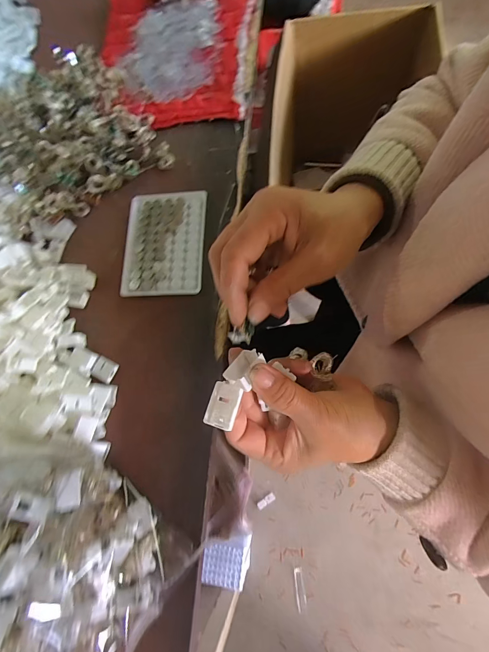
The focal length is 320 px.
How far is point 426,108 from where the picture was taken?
27.6 cm

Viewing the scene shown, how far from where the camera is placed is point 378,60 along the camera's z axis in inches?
32.21

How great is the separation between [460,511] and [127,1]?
2.436 feet

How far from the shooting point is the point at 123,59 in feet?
1.487

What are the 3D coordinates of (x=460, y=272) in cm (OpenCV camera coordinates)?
(13.4, -3.3, 20.5)

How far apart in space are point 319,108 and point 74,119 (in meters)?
0.761

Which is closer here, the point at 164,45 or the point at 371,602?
the point at 164,45

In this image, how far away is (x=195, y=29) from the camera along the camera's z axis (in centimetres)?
45.3

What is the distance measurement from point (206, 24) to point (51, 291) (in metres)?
0.427

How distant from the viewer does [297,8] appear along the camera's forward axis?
0.789 metres

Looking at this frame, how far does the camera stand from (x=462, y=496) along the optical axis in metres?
0.236

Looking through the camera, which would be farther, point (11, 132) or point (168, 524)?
point (11, 132)

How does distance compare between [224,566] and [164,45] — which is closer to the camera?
[164,45]

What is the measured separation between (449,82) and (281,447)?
0.336 m

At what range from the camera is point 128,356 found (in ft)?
1.183

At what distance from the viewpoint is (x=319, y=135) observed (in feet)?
3.366

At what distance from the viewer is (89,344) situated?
36.4cm

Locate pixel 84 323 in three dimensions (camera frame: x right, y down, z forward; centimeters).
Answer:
(-18.4, -0.3, 37.0)

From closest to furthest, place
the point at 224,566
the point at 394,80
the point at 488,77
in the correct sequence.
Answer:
the point at 488,77, the point at 224,566, the point at 394,80

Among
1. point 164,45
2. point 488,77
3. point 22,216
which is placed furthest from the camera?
point 164,45

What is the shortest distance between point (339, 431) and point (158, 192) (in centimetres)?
34.3

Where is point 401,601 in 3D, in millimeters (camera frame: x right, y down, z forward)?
(391, 688, 822)

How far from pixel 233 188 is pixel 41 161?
0.843 ft
